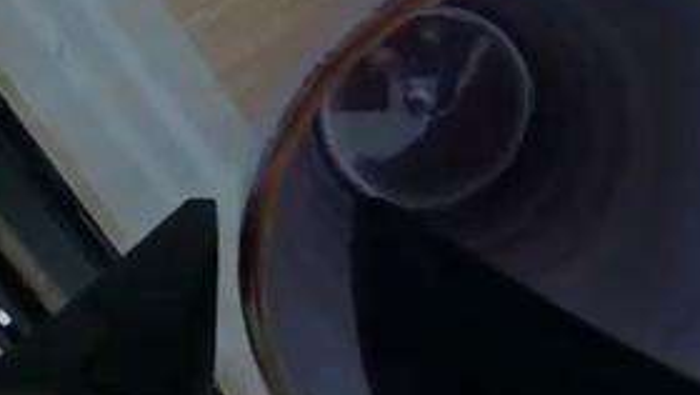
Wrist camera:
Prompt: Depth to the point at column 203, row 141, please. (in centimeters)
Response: 20.1 cm

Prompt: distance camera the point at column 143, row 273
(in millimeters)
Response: 80 mm

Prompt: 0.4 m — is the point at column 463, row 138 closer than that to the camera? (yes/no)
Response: Yes

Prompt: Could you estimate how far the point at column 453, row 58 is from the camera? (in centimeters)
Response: 19.3 cm

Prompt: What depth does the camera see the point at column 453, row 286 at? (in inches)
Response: 3.2 in

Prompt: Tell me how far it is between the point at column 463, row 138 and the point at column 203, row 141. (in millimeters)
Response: 63 mm

